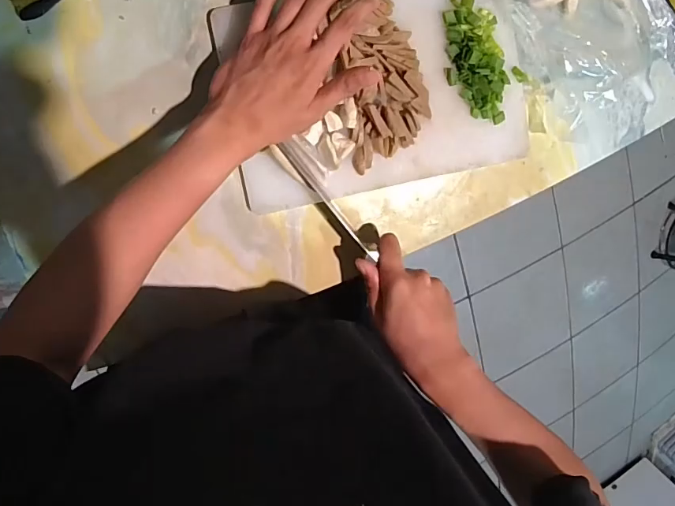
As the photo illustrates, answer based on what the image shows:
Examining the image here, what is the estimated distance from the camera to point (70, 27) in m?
0.354

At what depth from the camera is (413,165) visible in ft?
1.490

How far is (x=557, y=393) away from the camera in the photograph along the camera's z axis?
178.0 cm

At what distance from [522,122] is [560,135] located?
0.212ft

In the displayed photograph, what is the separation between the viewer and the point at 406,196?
1.544ft

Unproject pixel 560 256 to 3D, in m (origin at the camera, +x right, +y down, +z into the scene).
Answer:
(0.804, 0.033, 1.615)

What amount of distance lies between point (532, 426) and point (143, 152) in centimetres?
44.0

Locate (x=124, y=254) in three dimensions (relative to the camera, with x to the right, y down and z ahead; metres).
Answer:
(-0.147, 0.003, 0.315)

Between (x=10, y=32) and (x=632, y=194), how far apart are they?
1918mm

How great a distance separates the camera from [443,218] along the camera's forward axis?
0.487 meters

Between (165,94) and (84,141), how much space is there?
3.46 inches

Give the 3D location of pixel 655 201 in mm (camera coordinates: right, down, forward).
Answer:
(1290, -154, 1643)

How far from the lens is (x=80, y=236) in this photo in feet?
0.967

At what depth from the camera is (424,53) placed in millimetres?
423

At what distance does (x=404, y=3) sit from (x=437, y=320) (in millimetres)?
289

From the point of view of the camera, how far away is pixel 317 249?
0.469 meters

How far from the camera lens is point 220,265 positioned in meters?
0.457

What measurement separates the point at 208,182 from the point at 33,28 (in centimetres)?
23.0
